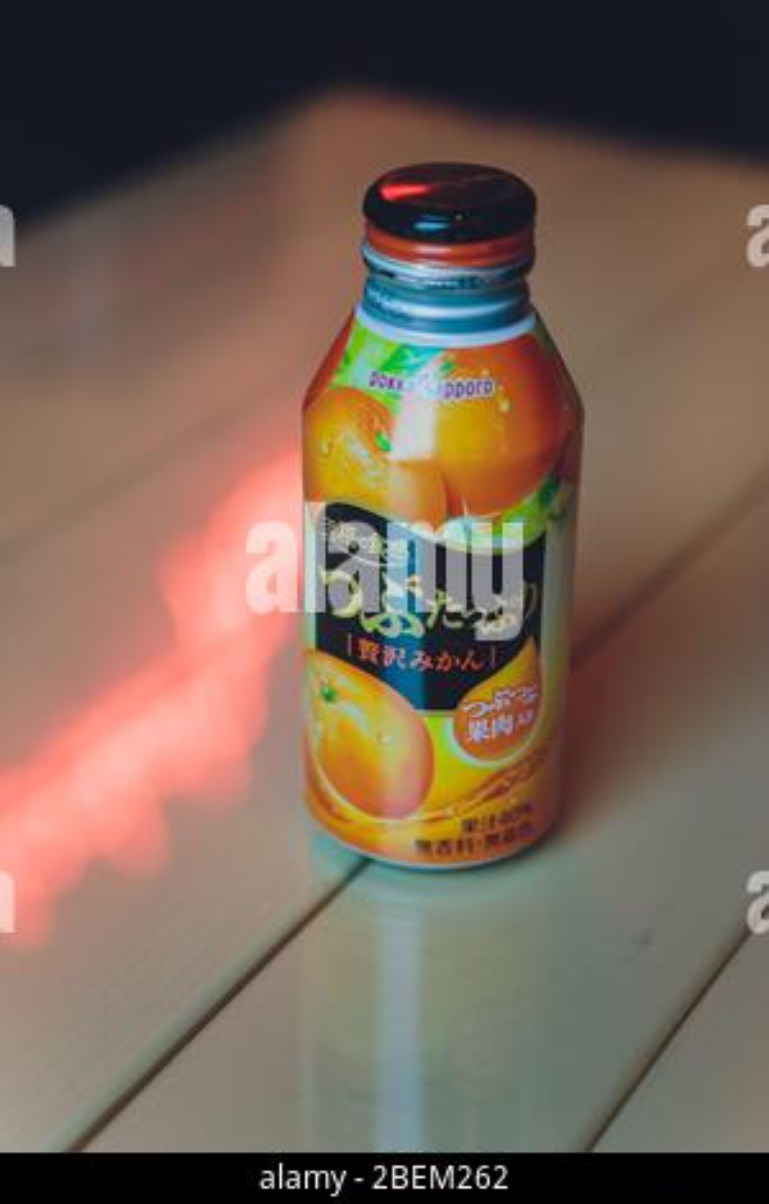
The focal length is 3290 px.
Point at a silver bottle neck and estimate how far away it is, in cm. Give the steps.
Pixel: (444, 295)
Edges: (365, 290), (529, 301)
Apparent size = √((529 - 365)² + (301 - 290)²) = 164 px
Physical size ≈ 3.8 cm
Distance = focal length × physical size / apparent size = 3290 × 3.8 / 164 = 76.2 cm
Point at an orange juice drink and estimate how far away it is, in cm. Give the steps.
Pixel: (442, 534)
Edges: (431, 867), (452, 165)
Apparent size = √((452 - 431)² + (867 - 165)²) = 702 px
Physical size ≈ 16.8 cm
Distance = focal length × physical size / apparent size = 3290 × 16.8 / 702 = 78.7 cm
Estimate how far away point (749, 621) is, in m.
0.95
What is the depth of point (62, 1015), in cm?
78.2
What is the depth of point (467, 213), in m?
0.75
